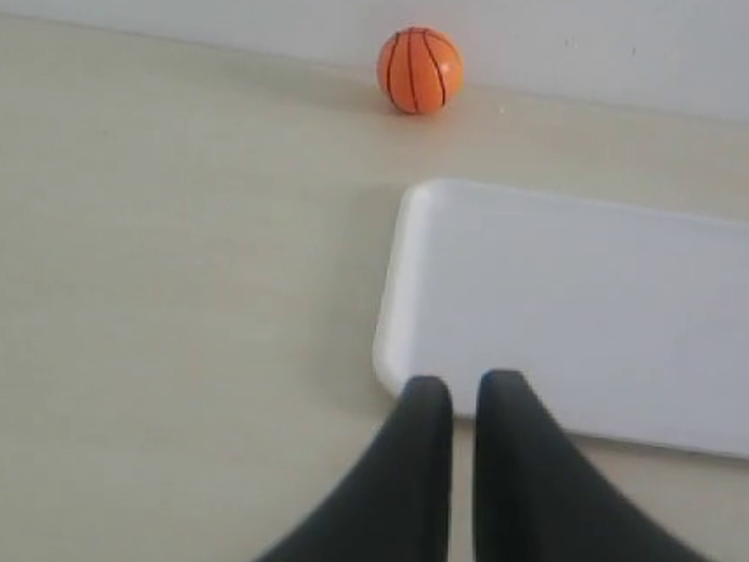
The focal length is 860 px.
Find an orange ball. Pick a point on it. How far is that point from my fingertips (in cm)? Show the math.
Where the fingertips would meet: at (475, 474), depth ≈ 12.0 cm
Orange ball: at (419, 63), depth ≈ 58.6 cm
Forward = object depth − fingertip depth = 58.6 − 12.0 = 46.6 cm
Right of the fingertips ≈ -3.2 cm
Down from the fingertips ≈ -15.5 cm
Total distance = √(forward² + right² + down²) = √(46.6² + (-3.2)² + (-15.5)²) = 49.2 cm
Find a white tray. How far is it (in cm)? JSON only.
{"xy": [660, 328], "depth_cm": 44.8}
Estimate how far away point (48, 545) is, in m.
0.296
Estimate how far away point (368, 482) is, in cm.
8.6
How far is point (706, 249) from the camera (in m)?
0.519
